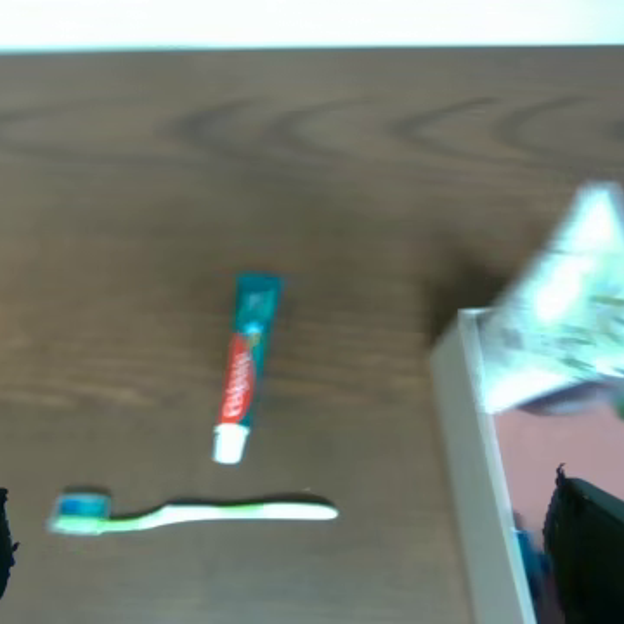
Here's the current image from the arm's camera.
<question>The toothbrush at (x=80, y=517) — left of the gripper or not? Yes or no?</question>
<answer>Yes</answer>
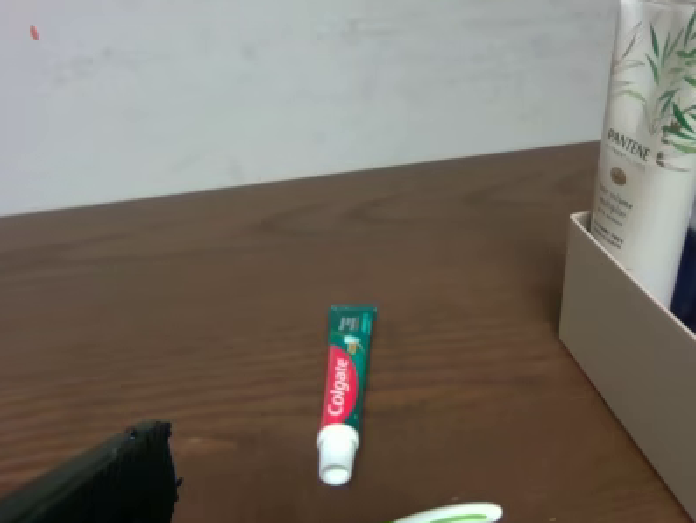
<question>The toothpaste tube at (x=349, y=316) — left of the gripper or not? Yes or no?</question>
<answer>Yes</answer>
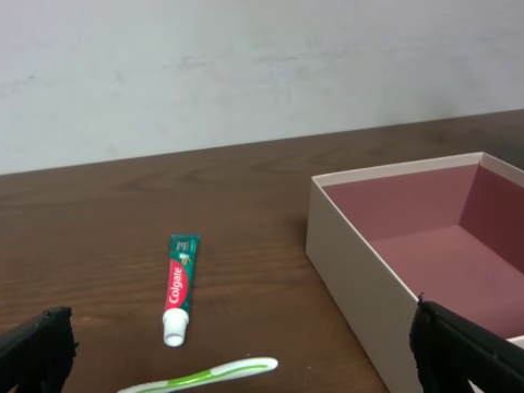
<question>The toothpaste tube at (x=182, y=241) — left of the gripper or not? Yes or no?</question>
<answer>Yes</answer>
